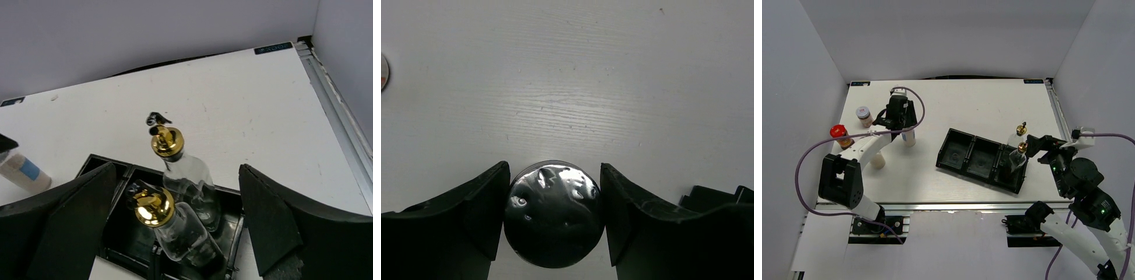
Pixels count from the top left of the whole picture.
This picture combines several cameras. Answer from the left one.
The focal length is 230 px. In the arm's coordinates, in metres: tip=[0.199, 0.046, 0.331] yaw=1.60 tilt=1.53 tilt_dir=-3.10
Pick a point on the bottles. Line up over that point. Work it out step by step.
Bottles: pixel (175, 230)
Where the gripper would land: (229, 258)
Gap right in the picture ≈ -0.033 m
Gap up in the picture ≈ -0.008 m, ignoring height (the point only appears above the landing spot because of the viewpoint)
Picture right, in the arm's axes = (cos(yaw), sin(yaw)) = (cos(1.60), sin(1.60)) = (-0.029, 1.000)
Picture up, in the arm's axes = (-sin(yaw), cos(yaw)) = (-1.000, -0.029)
Move = gap right * picture right + gap up * picture up = -0.033 * (-0.029, 1.000) + (-0.008) * (-1.000, -0.029) = (0.009, -0.033) m
New position = tip + move = (0.199, 0.046) + (0.009, -0.033) = (0.208, 0.013) m
Length of the move = sqrt(0.009^2 + (-0.033)^2) = 0.034 m
Lined up already (within 0.02 m)? 0.034 >= 0.02, so no
